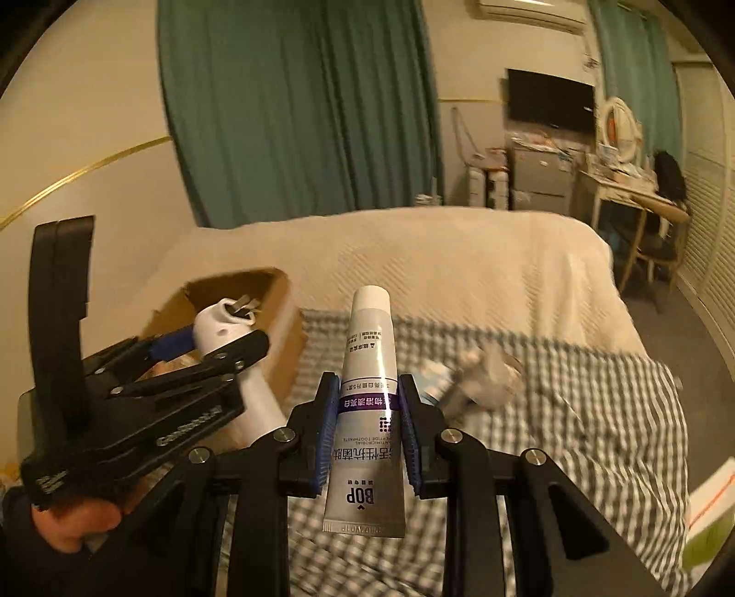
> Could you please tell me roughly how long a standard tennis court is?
A standard tennis court is about 23.8 metres (78 feet) long.
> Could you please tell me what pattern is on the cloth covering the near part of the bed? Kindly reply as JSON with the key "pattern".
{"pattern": "checked"}
> What's the z-distance of point [463, 101] from the camera, in millimetres? No need to be exact.
1607 millimeters.
> Please report the distance between the lens and the white BOP toothpaste tube at [368, 391]. Give it in millimetres. No need to be exact.
113 millimeters.
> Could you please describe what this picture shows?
A black gripper holds up a white tube in front of a bed in a room with teal curtains, while a second gripper on the left holds a white object near an open cardboard box.
> Based on this photo, what's the distance between the box at [276, 317] and the white BOP toothpaste tube at [368, 391], in millimetres? No need to be exact.
274 millimeters.
